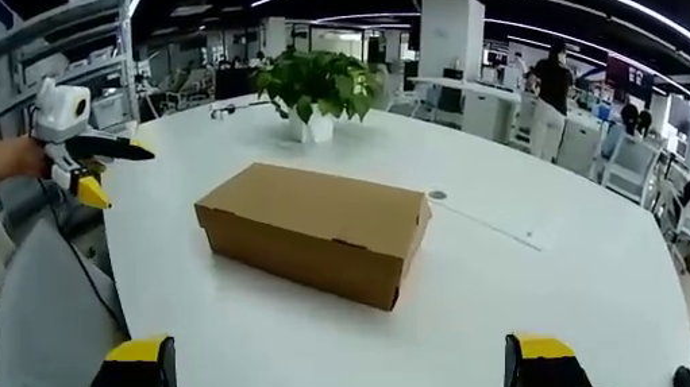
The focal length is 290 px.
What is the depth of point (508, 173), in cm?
70.0
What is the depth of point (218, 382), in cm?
24.3
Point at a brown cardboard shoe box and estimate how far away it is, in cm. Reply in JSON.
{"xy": [342, 236], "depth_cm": 31.1}
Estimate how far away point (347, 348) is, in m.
0.29
